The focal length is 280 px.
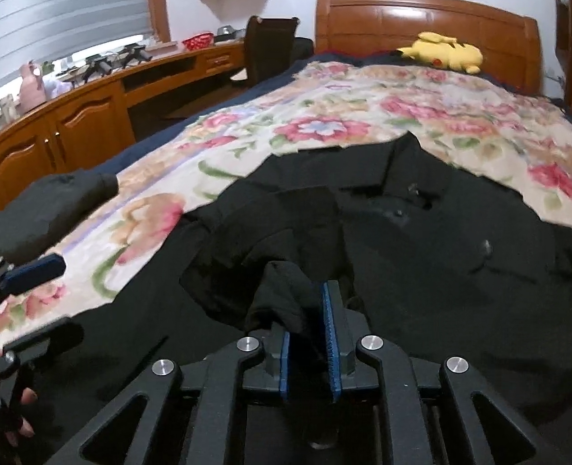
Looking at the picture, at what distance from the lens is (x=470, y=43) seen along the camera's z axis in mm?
1050

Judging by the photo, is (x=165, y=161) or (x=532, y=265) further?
(x=165, y=161)

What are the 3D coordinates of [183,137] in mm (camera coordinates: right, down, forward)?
(-277, -249, 673)

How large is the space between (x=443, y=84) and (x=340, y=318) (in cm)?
134.6

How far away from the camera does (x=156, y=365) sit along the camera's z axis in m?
0.067

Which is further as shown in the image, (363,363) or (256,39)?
(256,39)

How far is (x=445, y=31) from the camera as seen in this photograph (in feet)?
3.594

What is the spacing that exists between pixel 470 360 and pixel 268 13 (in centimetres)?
226.6

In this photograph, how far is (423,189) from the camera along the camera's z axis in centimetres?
34.2

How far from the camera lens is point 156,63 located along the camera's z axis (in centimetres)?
108.4

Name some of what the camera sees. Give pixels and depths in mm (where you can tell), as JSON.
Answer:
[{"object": "black coat", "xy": [449, 245], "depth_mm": 256}, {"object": "wooden desk", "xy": [66, 119]}]

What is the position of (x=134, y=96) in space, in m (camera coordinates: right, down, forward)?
(-0.718, -0.617, 1.038)

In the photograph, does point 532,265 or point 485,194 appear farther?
point 485,194

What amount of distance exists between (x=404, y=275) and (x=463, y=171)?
21.0cm

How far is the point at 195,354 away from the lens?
0.200m

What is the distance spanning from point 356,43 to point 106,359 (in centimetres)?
185.5

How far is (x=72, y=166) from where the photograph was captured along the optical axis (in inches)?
33.59

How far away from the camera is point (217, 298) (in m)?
0.129
